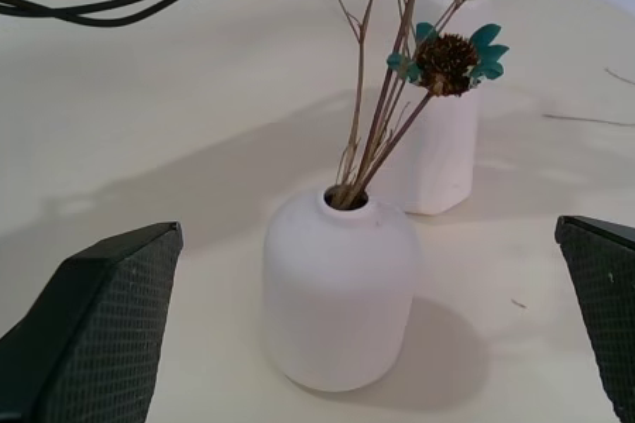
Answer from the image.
Question: Give me the width of the round vase at (339, 268), please. Tell me briefly.
Answer: Just about 6.7 cm.

Question: how far away is the round vase at (339, 268) from the camera in this shot
Tell me briefly.
Answer: Roughly 22.6 cm from the viewpoint.

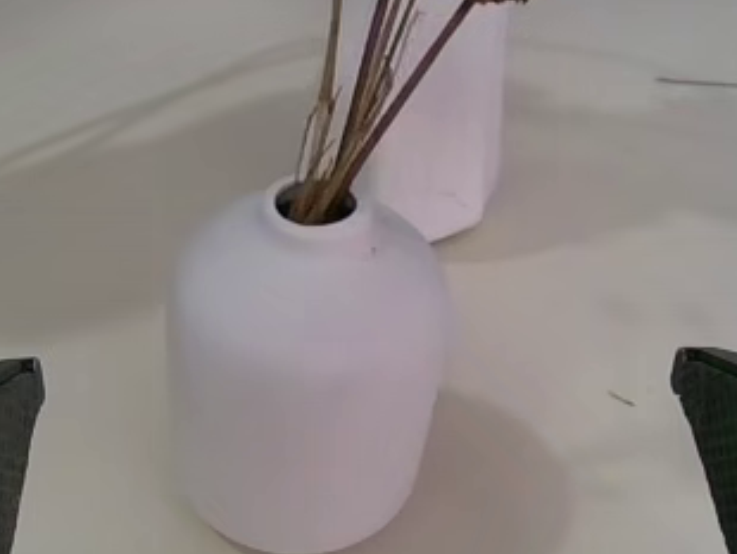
Question: how far away is the round vase at (307, 329) from the camera in this shot
Tell me briefly.
Answer: Roughly 20.8 cm from the viewpoint.

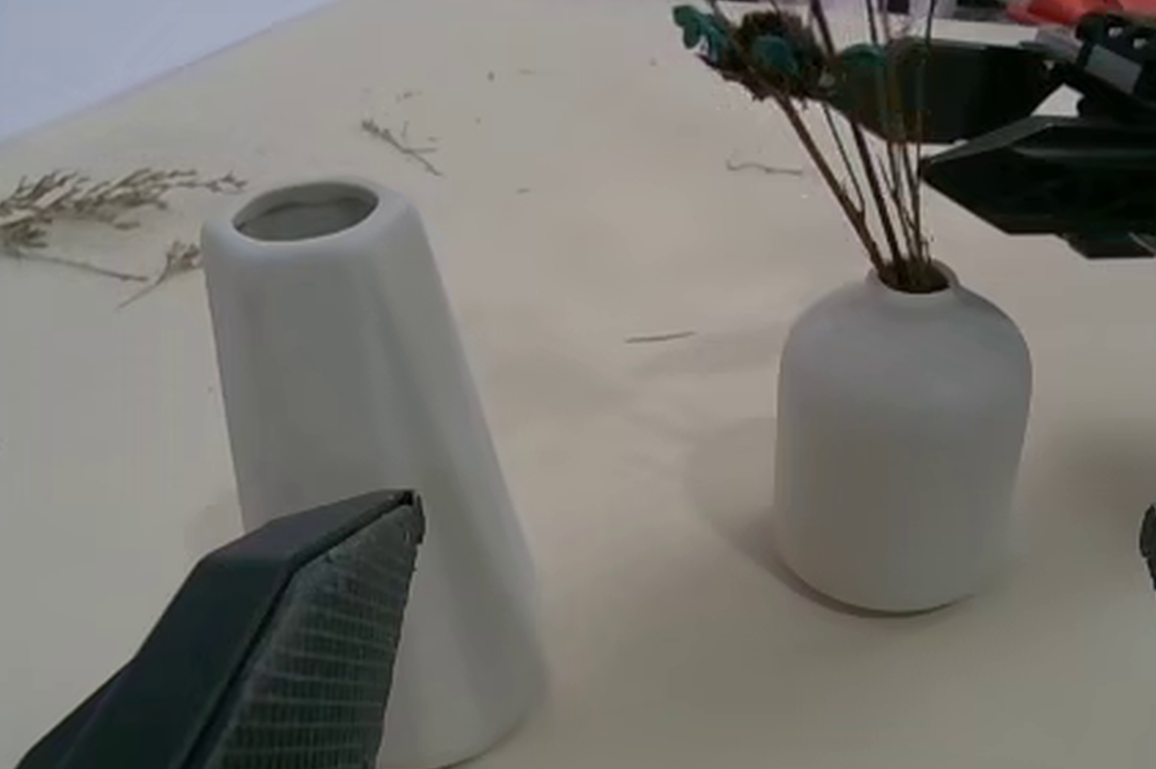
Question: how far away is the round vase at (904, 385) from the camera in this shot
Tell me briefly.
Answer: Roughly 27.7 cm from the viewpoint.

